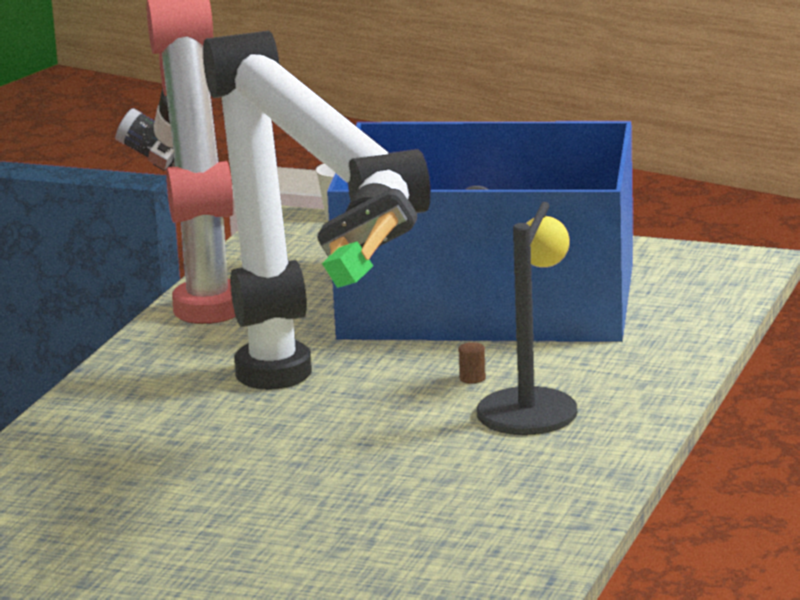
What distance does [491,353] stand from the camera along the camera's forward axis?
3768 mm

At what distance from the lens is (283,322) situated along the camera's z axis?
3.677 metres

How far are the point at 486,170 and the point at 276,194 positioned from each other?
1.566 feet

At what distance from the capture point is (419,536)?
326.3 centimetres

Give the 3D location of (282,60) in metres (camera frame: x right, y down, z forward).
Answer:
(-0.331, -0.675, 7.758)

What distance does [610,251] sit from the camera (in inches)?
147.11

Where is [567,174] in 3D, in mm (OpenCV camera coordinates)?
(244, -183, 4015)

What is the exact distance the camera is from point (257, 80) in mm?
3577

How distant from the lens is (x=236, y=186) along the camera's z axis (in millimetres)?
3646

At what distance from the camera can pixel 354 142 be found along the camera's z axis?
346.7 cm

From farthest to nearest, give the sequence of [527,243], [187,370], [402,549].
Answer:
[187,370]
[527,243]
[402,549]

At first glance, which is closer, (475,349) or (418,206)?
(418,206)

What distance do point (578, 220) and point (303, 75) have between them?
4.072 meters

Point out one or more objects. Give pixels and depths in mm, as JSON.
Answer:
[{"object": "ball", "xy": [549, 243], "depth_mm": 3587}]

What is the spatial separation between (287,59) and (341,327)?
13.087ft

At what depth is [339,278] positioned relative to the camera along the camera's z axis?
3.216 m

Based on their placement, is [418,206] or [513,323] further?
[513,323]

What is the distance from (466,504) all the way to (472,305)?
51.5cm
